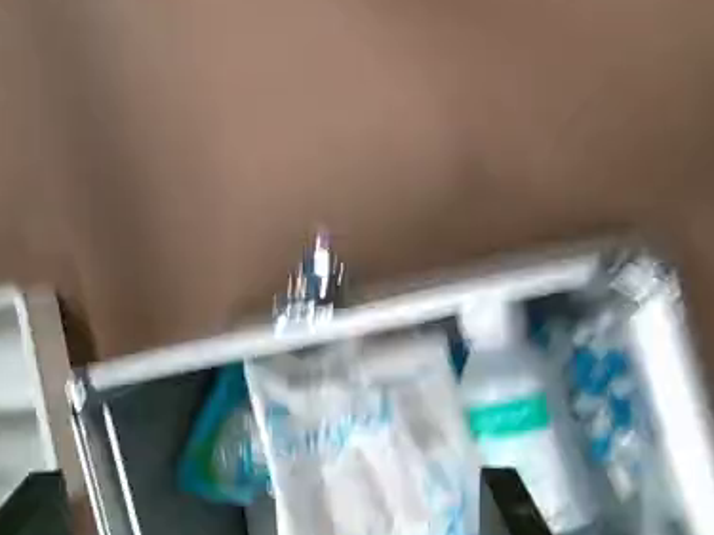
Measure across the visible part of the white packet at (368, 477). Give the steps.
True size ≈ 8.4 cm
Edges: (274, 492), (477, 460)
Size in pixels = √((477 - 274)² + (492 - 460)²) = 206 px
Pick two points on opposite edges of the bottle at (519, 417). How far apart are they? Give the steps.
True size ≈ 4.0 cm
Edges: (473, 433), (567, 402)
Size in pixels = √((567 - 473)² + (433 - 402)²) = 99 px
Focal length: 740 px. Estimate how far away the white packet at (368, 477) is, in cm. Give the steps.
Depth = focal length · true size / size in pixels = 740 · 8.4 / 206 = 30.2 cm
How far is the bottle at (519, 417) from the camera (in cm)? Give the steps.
Depth = focal length · true size / size in pixels = 740 · 4.0 / 99 = 29.9 cm
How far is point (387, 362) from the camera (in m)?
0.323
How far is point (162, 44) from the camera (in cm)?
43.5
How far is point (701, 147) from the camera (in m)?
0.316
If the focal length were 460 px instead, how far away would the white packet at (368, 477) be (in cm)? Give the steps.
Depth = focal length · true size / size in pixels = 460 · 8.4 / 206 = 18.8 cm
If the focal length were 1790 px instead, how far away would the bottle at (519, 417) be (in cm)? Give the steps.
Depth = focal length · true size / size in pixels = 1790 · 4.0 / 99 = 72.3 cm
